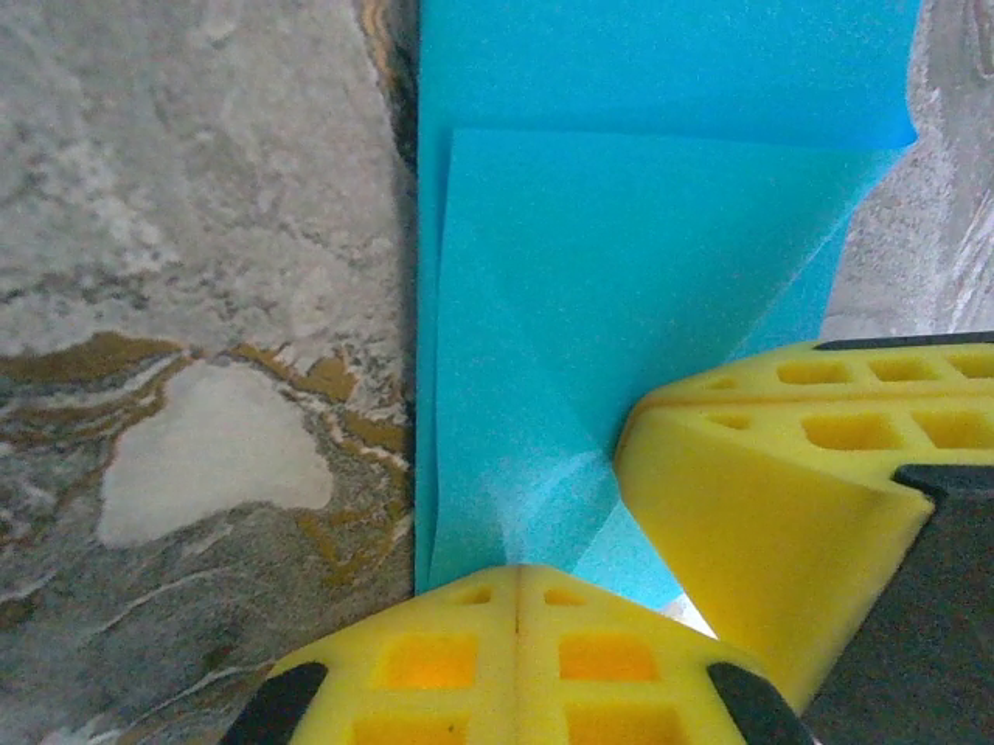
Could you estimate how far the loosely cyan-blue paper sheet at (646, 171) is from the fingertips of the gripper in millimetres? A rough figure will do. 65
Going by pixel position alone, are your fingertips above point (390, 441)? no
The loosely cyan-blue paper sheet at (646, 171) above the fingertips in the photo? yes
